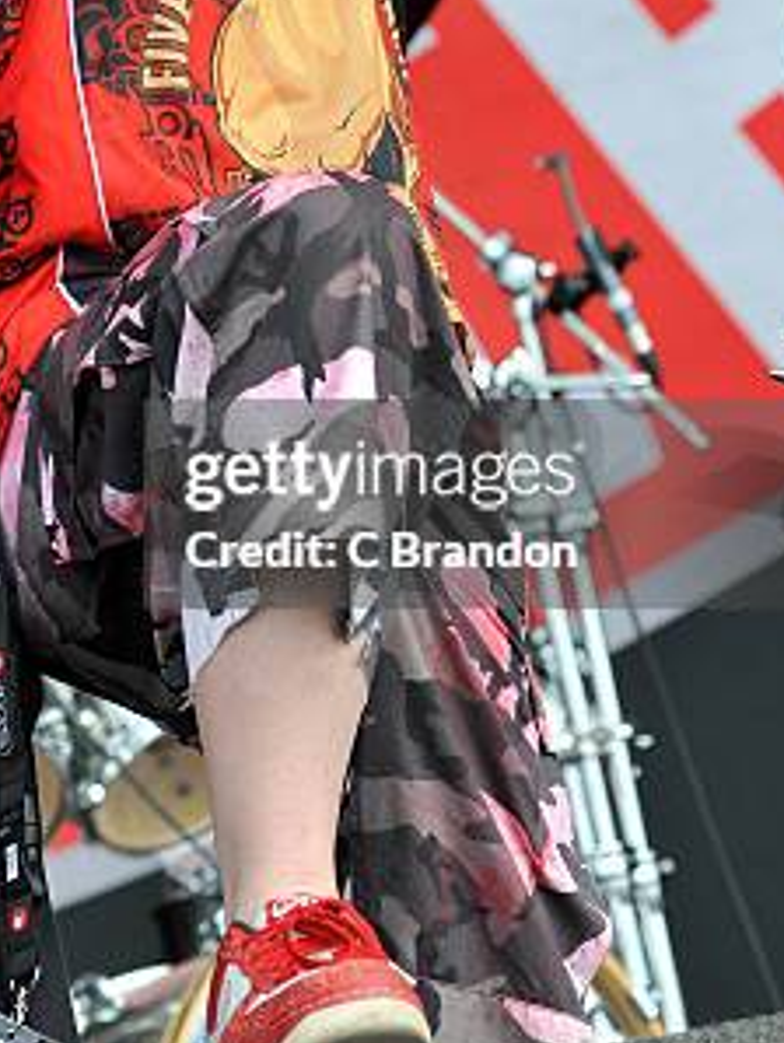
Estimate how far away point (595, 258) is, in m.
8.727
